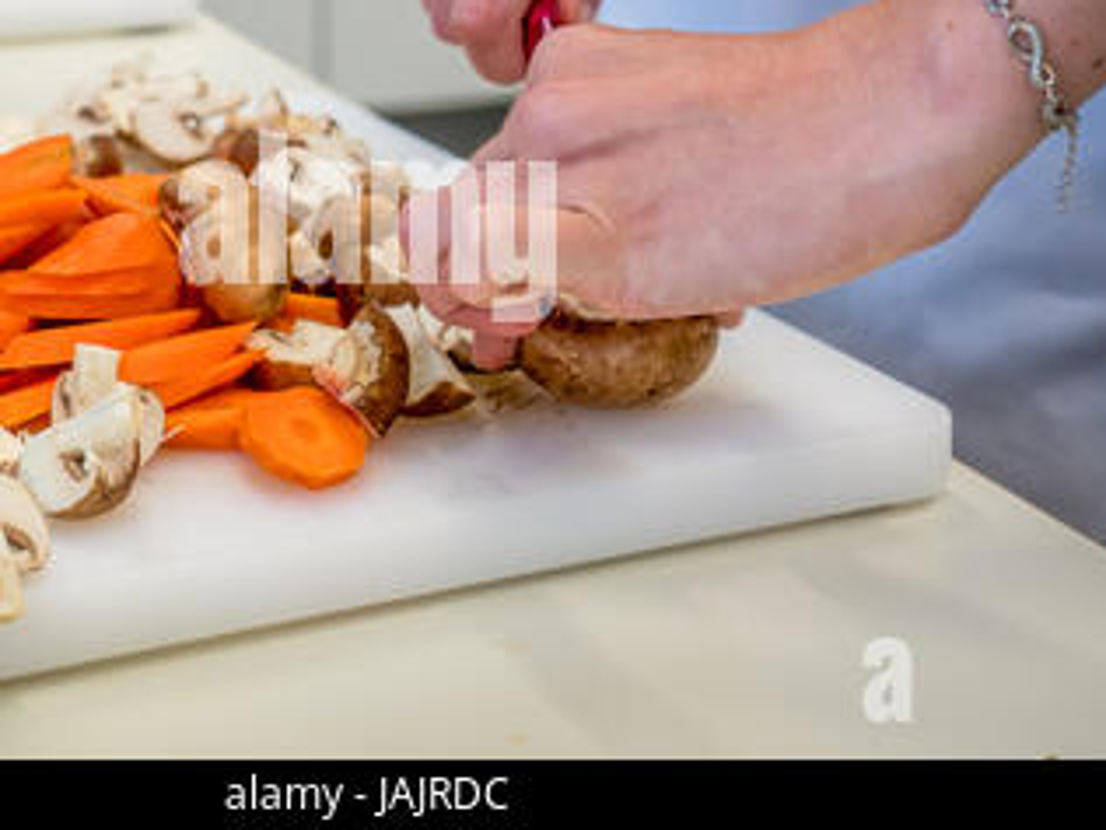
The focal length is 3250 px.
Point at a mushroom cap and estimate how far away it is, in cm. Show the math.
Pixel: (617, 358)
Edge pixels: (519, 362), (715, 351)
Apparent size = √((715 - 519)² + (362 - 351)²) = 196 px
Real size ≈ 5.0 cm
Depth = focal length · real size / apparent size = 3250 · 5.0 / 196 = 82.9 cm
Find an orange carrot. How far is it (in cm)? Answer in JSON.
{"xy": [92, 334], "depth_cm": 84.3}
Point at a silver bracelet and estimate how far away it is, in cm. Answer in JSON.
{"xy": [1020, 40], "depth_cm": 73.7}
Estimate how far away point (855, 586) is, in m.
0.795
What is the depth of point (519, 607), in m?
0.786
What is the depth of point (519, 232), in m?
0.779
